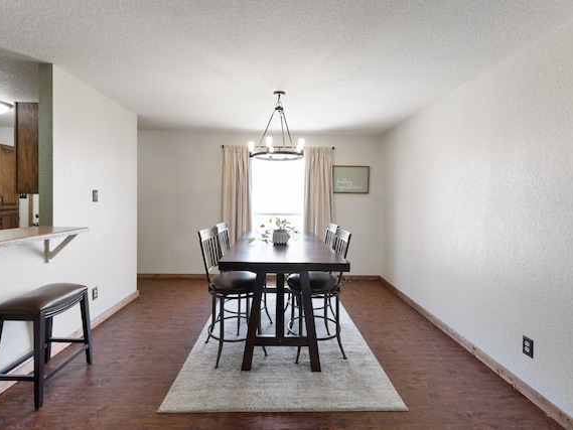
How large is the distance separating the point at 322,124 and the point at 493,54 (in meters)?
2.48

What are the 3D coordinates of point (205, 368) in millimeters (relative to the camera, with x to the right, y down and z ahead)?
(-614, 1166, 2484)

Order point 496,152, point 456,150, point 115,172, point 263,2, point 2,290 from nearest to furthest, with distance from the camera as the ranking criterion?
1. point 263,2
2. point 2,290
3. point 496,152
4. point 456,150
5. point 115,172

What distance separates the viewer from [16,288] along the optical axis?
7.54 ft

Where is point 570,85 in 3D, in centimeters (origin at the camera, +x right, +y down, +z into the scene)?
(167, -76, 195)

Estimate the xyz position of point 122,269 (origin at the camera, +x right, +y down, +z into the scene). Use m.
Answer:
(-2.00, 0.66, 3.96)

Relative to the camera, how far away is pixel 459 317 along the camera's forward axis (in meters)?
3.05

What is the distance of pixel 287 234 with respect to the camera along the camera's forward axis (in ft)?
10.6

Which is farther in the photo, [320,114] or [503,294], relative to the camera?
[320,114]

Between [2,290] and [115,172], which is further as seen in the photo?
[115,172]

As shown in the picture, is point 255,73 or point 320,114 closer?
point 255,73

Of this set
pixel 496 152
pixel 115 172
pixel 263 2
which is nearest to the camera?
pixel 263 2

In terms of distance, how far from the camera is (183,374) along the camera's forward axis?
2.40 metres

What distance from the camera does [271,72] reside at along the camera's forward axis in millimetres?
2785

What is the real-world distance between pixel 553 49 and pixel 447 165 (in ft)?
4.45

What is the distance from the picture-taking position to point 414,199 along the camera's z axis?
4.12 meters

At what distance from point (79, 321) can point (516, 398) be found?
11.7 ft

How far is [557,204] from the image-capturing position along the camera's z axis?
6.69 ft

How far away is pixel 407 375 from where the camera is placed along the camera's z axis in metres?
2.45

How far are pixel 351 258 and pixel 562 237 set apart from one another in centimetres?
351

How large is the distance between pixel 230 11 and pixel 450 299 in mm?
3084

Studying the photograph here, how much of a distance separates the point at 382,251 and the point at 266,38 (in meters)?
3.98

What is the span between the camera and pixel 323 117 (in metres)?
4.29
